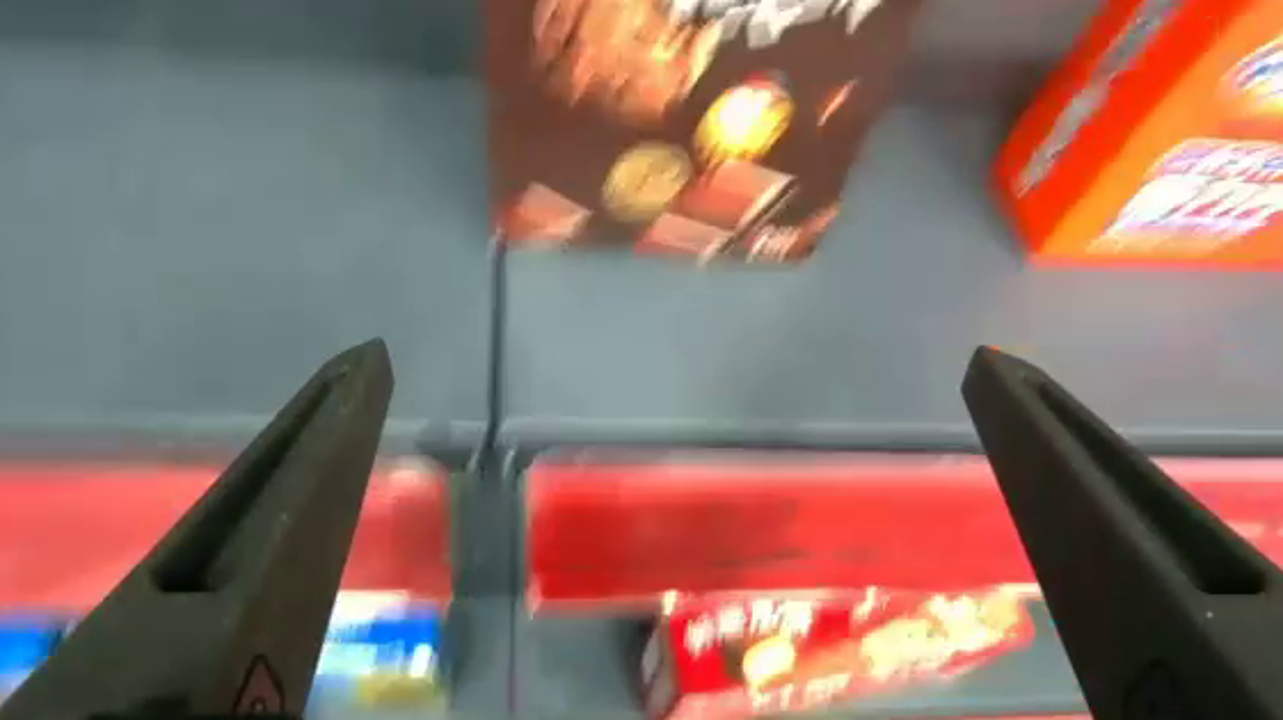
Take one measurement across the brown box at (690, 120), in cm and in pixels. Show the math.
True size ≈ 9.1 cm
Endpoints: (490, 120), (872, 120)
Apparent size = 872 − 490 = 382 px
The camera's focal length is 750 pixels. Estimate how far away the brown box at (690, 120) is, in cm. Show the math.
Depth = focal length × true size ÷ apparent size = 750 × 9.1 ÷ 382 = 17.9 cm
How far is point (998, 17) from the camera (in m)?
0.299
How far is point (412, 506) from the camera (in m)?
0.177
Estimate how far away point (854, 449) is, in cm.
19.4
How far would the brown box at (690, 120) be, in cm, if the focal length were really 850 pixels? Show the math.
Depth = focal length × true size ÷ apparent size = 850 × 9.1 ÷ 382 = 20.2 cm
